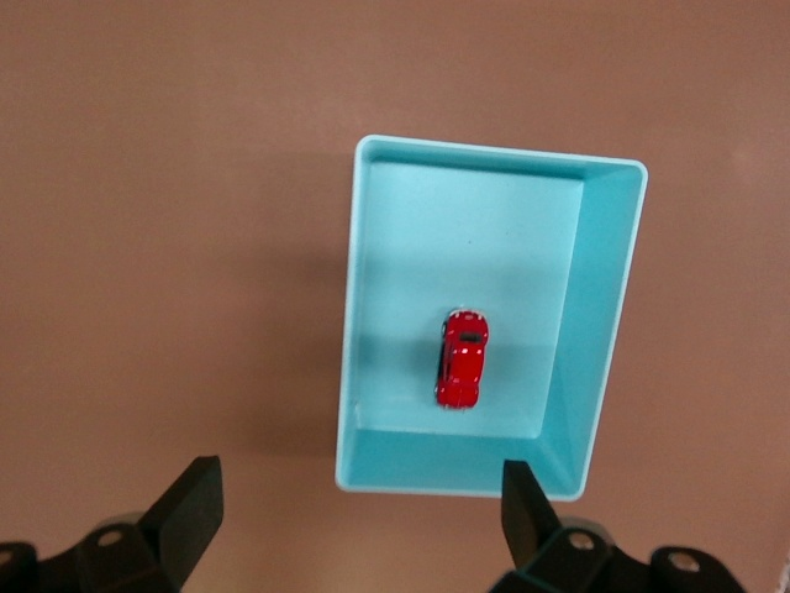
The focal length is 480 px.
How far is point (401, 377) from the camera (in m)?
0.530
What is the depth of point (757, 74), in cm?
46.8
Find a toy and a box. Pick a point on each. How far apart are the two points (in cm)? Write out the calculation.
Toy: at (463, 358), depth ≈ 46.3 cm
Box: at (605, 309), depth ≈ 43.8 cm
Gap across the image ≈ 13.6 cm
Depth gap = 46.3 - 43.8 = 2.5 cm
Distance = √(gap across the image² + depth gap²) = √(13.6² + 2.5²) = 13.8 cm
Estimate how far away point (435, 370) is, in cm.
53.0
